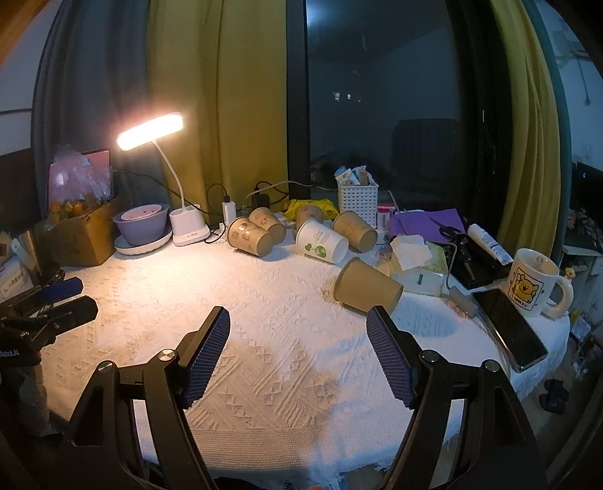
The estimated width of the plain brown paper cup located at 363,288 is 6 centimetres.
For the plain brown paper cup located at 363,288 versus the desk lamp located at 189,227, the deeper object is the desk lamp.
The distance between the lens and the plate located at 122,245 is 49 centimetres.
